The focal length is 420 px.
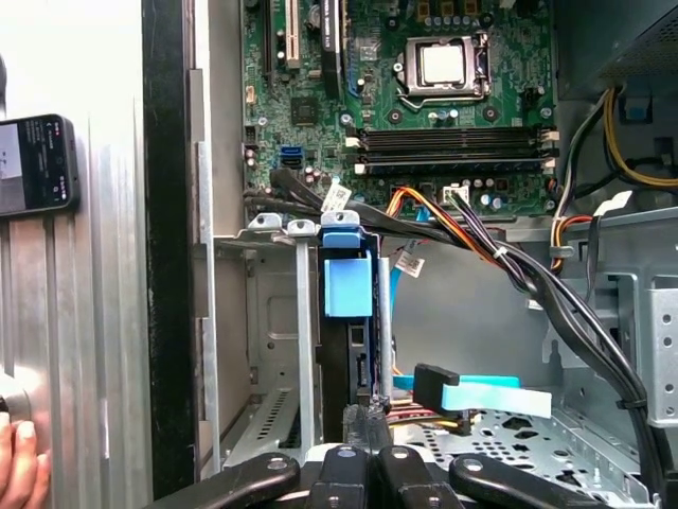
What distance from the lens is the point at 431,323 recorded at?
346 mm

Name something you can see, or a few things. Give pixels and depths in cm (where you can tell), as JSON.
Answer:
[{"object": "phone", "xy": [33, 164], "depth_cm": 34.0}, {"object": "black cable", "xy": [296, 186]}, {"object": "small white tag", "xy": [336, 196], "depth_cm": 25.7}]

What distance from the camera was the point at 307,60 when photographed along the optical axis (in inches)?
13.03

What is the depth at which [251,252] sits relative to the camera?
34.2cm

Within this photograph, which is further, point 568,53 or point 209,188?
point 568,53

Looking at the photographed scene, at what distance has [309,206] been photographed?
27.2 centimetres

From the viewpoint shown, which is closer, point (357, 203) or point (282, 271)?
point (357, 203)

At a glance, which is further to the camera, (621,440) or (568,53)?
(568,53)

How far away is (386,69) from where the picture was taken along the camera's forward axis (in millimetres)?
329

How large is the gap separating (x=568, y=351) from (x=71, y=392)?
0.391m

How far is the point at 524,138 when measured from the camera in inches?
12.58

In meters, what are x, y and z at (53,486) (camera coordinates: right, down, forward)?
(-0.242, 0.192, 0.352)

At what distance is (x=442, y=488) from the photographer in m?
0.090

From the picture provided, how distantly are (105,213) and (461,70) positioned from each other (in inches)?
12.29

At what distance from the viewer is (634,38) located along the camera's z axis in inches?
9.69

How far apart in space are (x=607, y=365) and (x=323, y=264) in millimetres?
158

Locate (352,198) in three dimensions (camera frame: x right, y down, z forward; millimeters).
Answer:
(10, -47, 329)

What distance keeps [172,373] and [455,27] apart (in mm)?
320
